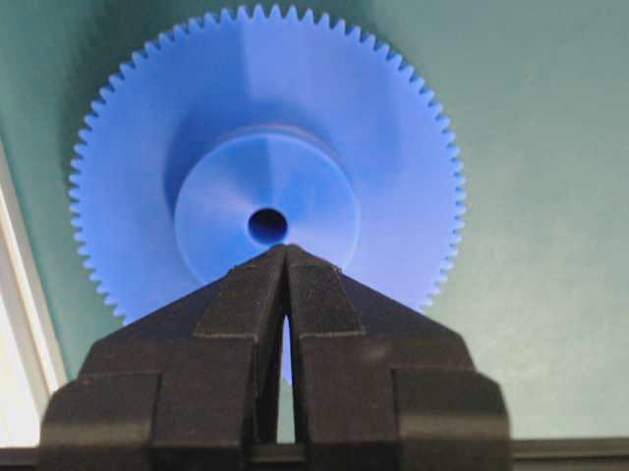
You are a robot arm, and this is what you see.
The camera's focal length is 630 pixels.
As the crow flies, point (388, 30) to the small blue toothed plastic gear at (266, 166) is 2.2 inches.
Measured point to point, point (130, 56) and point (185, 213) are 2.1 inches apart.
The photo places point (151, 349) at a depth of 3.7 inches.
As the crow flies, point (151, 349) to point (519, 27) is 6.1 inches.
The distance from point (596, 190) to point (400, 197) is 2.8 inches.
